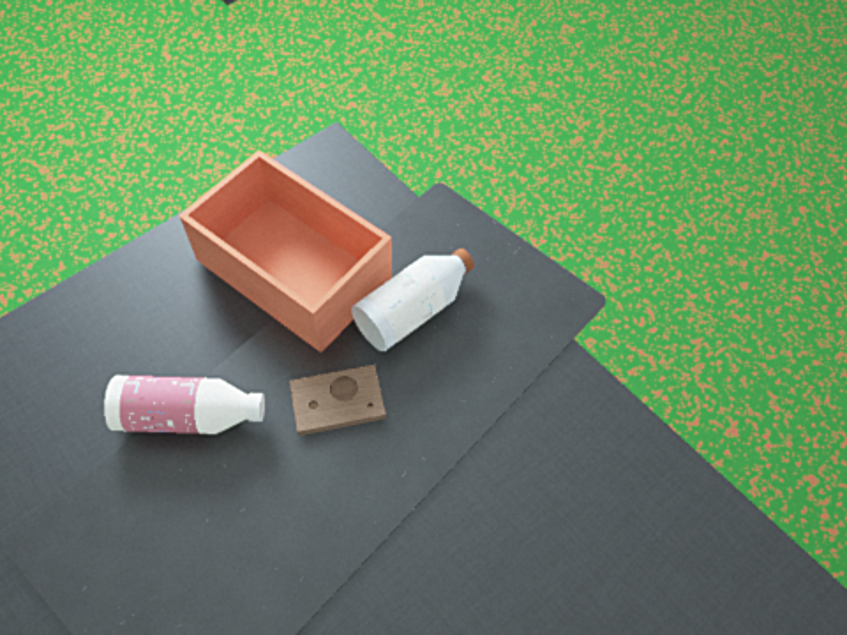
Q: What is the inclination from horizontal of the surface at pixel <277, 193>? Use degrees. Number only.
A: 89
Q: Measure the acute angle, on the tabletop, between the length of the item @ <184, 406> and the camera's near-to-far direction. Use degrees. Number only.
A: 89
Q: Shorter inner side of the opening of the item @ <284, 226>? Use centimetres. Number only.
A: 12
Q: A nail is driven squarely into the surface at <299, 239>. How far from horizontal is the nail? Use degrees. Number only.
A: 90
